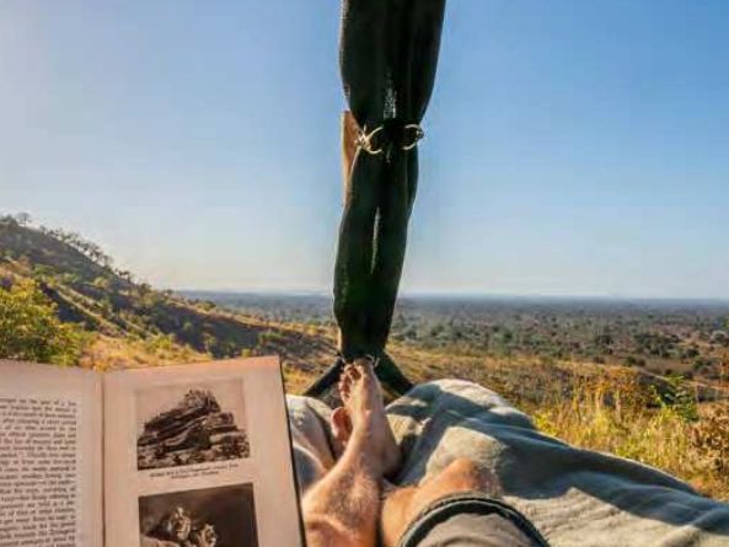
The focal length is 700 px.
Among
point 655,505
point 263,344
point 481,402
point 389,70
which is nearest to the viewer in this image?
point 655,505

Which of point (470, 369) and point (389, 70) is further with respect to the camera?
point (470, 369)

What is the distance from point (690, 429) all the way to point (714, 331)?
1509mm

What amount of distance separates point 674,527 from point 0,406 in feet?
3.00

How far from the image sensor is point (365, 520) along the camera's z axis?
116cm

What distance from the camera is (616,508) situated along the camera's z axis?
115cm

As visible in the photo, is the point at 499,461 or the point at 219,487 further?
the point at 499,461

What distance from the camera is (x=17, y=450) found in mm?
728

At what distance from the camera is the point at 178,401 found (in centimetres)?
84

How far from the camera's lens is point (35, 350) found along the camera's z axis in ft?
10.3

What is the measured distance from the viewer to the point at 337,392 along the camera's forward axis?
7.59ft

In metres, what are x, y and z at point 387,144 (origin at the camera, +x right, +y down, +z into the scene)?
(0.07, -0.39, 2.09)

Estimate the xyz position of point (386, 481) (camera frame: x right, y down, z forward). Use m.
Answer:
(0.04, 0.42, 1.41)

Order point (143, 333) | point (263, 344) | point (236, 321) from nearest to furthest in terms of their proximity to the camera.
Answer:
point (143, 333), point (263, 344), point (236, 321)

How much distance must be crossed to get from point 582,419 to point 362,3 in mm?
2147

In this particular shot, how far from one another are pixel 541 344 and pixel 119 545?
2405 cm

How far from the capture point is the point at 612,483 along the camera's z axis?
1212 mm

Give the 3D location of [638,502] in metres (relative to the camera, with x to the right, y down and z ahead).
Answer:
(0.44, 0.37, 1.14)

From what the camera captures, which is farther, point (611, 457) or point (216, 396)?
point (611, 457)

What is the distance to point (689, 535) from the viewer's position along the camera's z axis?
3.24 feet

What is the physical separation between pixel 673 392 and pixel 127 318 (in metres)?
11.4

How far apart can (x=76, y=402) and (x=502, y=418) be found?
39.2 inches

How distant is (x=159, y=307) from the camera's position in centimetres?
1570
